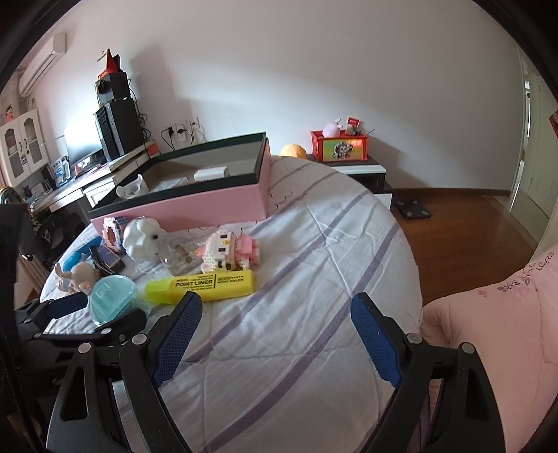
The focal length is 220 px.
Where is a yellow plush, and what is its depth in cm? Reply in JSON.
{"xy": [289, 150], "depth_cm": 111.1}
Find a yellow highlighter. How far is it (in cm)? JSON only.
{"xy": [218, 285], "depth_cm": 16.4}
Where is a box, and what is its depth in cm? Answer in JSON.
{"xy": [183, 203], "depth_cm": 23.5}
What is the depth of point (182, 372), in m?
0.116
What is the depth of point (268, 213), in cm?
25.9
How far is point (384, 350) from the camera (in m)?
0.070
